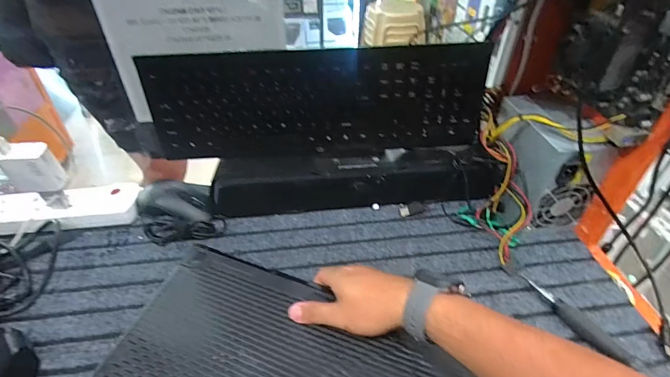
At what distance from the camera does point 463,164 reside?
20.83 inches

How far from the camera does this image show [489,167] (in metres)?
0.581

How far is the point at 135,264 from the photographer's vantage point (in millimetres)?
516

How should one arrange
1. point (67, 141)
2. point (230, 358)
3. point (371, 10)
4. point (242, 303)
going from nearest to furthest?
point (230, 358) < point (242, 303) < point (67, 141) < point (371, 10)

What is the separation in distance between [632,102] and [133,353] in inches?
23.69

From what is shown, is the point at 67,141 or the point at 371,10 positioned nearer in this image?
the point at 67,141

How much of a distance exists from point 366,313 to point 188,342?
0.190m

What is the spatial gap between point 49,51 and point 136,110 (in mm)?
678

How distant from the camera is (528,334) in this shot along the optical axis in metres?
0.281

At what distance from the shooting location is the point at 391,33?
2143 mm

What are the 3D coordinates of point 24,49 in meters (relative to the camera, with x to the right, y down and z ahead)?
(-0.810, -0.362, 0.994)

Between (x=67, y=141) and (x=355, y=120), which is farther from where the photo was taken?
(x=67, y=141)

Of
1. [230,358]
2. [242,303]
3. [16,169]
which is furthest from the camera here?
[16,169]

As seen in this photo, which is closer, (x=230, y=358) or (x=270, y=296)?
(x=230, y=358)

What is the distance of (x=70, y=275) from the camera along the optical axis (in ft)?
1.653

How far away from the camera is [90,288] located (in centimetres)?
48.7

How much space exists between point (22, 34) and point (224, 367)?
1.064m

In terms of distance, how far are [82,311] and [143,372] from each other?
0.154m

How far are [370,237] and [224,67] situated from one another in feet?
0.986

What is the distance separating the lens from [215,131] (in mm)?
520

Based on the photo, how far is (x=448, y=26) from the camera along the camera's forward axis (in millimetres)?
1995

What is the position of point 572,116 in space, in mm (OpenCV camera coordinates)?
(318, -96, 510)

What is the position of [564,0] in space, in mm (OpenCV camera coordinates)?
(283, -232, 470)
